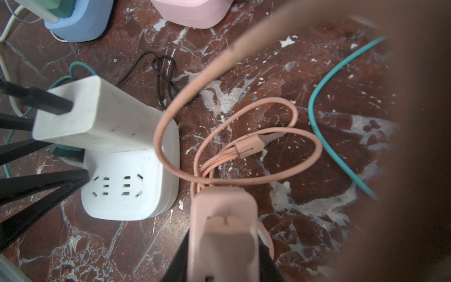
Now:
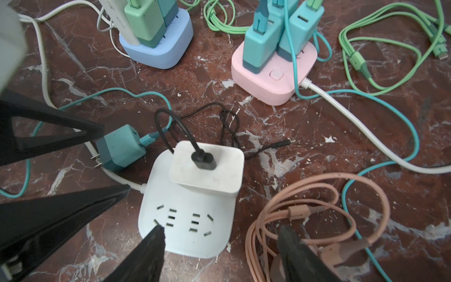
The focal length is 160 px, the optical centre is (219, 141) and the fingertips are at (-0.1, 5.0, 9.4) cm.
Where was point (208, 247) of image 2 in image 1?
[141, 207]
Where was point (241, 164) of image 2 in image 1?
[96, 93]
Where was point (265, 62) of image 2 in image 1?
out of view
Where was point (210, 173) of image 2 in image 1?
[67, 116]
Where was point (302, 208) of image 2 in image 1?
[251, 140]
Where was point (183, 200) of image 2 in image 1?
[113, 165]
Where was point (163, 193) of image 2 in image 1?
[97, 163]
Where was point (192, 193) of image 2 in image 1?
[120, 156]
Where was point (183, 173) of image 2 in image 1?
[45, 126]
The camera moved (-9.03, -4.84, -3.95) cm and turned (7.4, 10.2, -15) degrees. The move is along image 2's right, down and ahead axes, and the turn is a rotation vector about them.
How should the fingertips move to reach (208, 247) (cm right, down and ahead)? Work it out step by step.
In image 1: (141, 207)
Lens distortion: small
Corrected for the turn = (141, 207) rotated by (-7.4, -10.2, 15) degrees = (75, 211)
Shift in x = 75 - 208 = -133 px
Pixels from centre = 75 - 219 = -144 px
Depth = (focal length * move right - pixels from centre * move ahead) / shift = (160 * (-9.03) - (-144) * (-3.95)) / (-133) = (-1444.8 - 568.8) / (-133) = -2013.6 / (-133) = 15.1 cm
Right of the camera ~ -1.1 cm
Down from the camera ~ 9.4 cm
From the fingertips = (right, down, depth) - fingertips = (-1.1, 9.4, 15.1) - (-0.1, 5.0, 9.4) = (-1.0, 4.4, 5.7) cm
If I closed now, would that point be between the fingertips? no
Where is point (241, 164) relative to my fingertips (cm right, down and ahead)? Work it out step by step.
In image 1: (96, 93)
Lens distortion: small
Corrected for the turn = (96, 93) rotated by (-7.4, -10.2, 15) degrees = (68, 72)
Shift in x = 68 - 241 = -173 px
Pixels from centre = 68 - 219 = -151 px
Depth = (focal length * move right - pixels from centre * move ahead) / shift = (160 * (-9.03) - (-151) * (-3.95)) / (-173) = (-1444.8 - 596.45) / (-173) = -2041.25 / (-173) = 11.8 cm
Right of the camera = (x - centre x) * depth / focal length = (241 - 219) * 11.8 / 160 = 1.6 cm
Down from the camera = (y - centre y) * depth / focal length = (164 - 141) * 11.8 / 160 = 1.7 cm
From the fingertips = (right, down, depth) - fingertips = (1.6, 1.7, 11.8) - (-0.1, 5.0, 9.4) = (1.7, -3.3, 2.4) cm
If I closed now, would that point be between the fingertips? no
